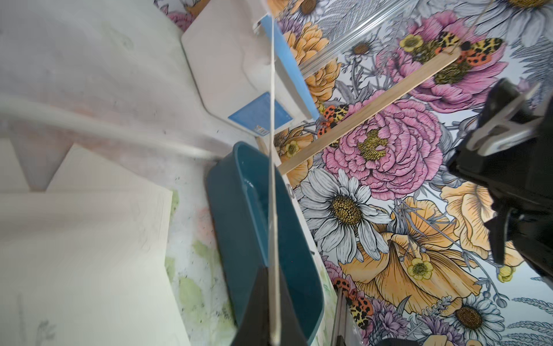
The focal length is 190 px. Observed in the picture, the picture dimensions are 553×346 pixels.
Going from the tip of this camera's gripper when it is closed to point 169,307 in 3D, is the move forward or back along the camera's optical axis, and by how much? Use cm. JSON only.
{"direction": "forward", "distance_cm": 6.9}

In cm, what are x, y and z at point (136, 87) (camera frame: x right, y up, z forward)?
(-17.0, 9.5, 24.5)

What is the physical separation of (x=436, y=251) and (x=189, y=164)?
71.8 cm

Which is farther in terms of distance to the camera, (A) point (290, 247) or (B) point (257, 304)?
(A) point (290, 247)

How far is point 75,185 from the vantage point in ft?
0.474

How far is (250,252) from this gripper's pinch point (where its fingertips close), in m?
0.120

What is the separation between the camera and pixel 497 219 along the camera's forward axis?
237 millimetres

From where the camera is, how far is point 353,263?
657 millimetres

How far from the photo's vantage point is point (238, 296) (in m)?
0.212

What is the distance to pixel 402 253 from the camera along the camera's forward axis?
1.989 ft

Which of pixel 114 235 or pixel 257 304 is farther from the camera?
pixel 114 235

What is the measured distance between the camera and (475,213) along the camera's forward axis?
550 mm

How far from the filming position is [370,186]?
66.3cm

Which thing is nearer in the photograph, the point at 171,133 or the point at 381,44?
the point at 171,133

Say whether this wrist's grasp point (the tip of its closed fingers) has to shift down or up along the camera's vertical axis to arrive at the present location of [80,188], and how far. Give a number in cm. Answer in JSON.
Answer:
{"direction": "up", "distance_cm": 3.6}

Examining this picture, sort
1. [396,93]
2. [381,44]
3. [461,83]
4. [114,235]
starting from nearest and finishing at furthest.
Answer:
[114,235] < [396,93] < [461,83] < [381,44]

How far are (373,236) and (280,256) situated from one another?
44.5 cm

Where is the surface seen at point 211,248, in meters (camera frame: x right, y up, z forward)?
(-0.071, -0.092, 0.234)

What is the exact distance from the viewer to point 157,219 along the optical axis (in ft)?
0.623

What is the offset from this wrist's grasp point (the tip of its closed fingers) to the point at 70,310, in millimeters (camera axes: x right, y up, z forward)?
(-120, -29, 20)

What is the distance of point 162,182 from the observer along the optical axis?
215 mm

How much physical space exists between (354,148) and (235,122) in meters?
0.461

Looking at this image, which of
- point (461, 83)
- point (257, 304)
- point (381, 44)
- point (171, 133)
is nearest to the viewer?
point (257, 304)

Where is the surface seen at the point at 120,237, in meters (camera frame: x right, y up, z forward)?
(-0.120, -0.053, 0.156)

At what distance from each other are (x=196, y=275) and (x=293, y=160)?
33.0cm

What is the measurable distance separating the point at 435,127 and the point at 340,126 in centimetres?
39.8

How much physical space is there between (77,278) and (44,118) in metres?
0.110
